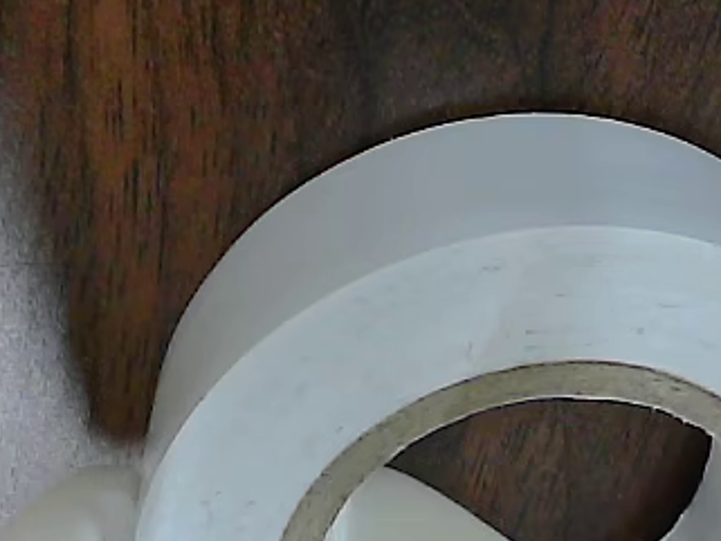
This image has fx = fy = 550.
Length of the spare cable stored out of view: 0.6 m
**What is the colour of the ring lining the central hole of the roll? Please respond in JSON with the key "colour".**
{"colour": "greyish brown"}

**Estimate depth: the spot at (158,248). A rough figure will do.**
0.10 m

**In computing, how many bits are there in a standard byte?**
Eight bits

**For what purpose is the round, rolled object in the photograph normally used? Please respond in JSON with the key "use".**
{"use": "sticking or sealing things together"}

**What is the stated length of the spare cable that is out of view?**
The stated length of the spare cable is 0.6 m.

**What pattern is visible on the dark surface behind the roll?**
Streaked wood grain

